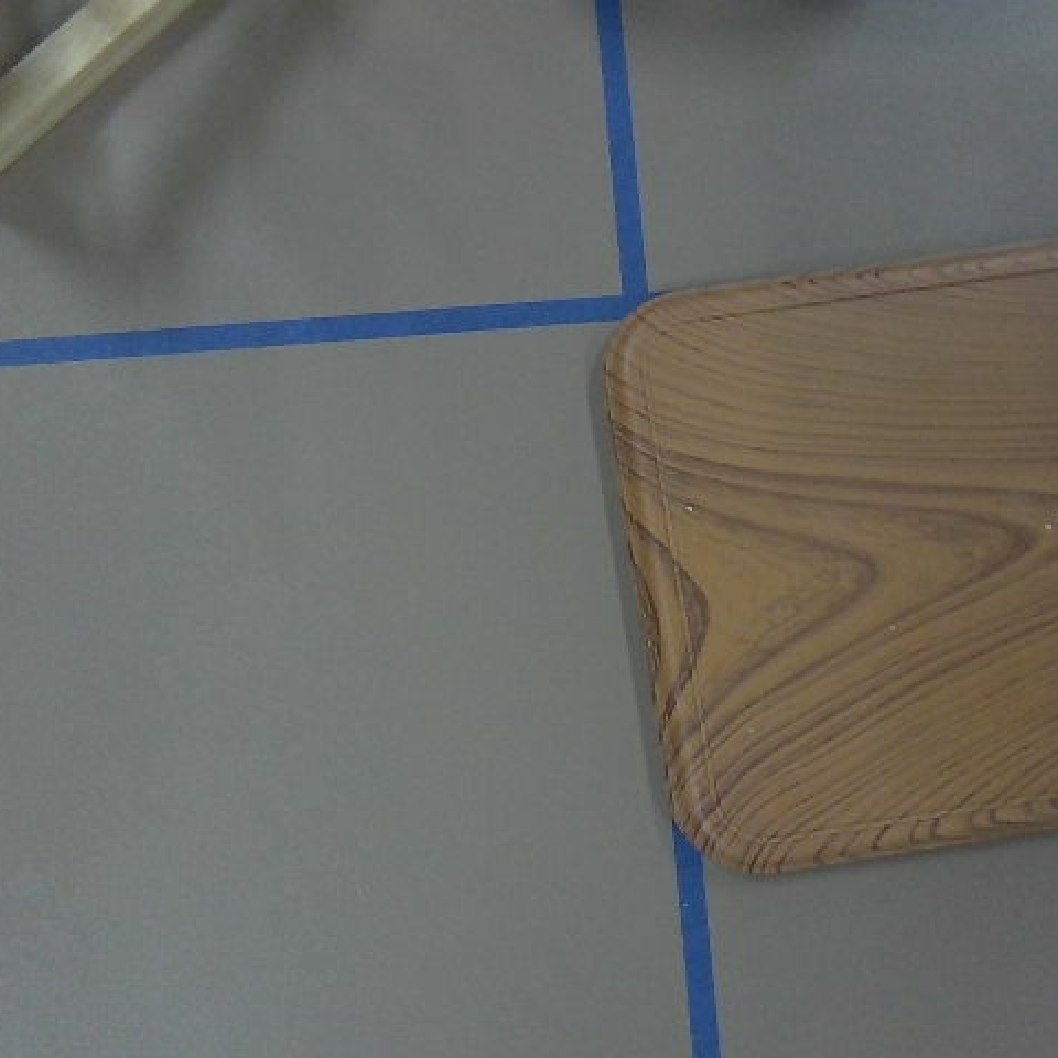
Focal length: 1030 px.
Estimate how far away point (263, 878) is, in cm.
37.8
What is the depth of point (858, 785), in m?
0.372
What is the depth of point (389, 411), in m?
0.393
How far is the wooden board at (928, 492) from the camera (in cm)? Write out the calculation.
True size ≈ 21.3 cm
Edge pixels: (898, 268), (976, 838)
Size in pixels = √((976 - 898)² + (838 - 268)²) = 575 px
Depth = focal length · true size / size in pixels = 1030 · 21.3 / 575 = 38.2 cm
